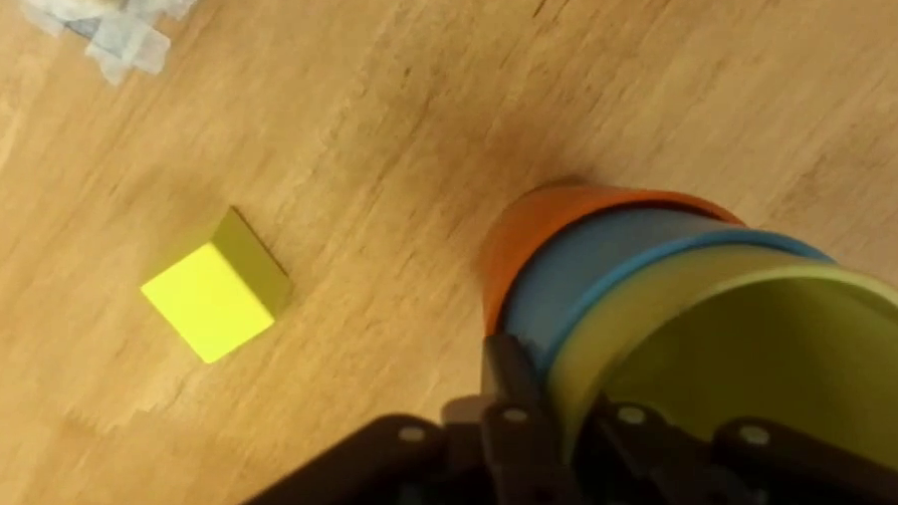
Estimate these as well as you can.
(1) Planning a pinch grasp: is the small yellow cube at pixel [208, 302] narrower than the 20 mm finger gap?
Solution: no
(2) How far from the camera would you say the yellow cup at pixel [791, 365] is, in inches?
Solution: 7.1 in
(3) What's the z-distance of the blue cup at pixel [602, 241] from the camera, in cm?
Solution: 16.9 cm
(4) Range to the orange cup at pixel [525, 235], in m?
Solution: 0.202 m
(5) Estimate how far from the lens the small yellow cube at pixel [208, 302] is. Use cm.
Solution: 23.2 cm
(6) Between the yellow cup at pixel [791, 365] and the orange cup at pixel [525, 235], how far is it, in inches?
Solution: 2.9 in
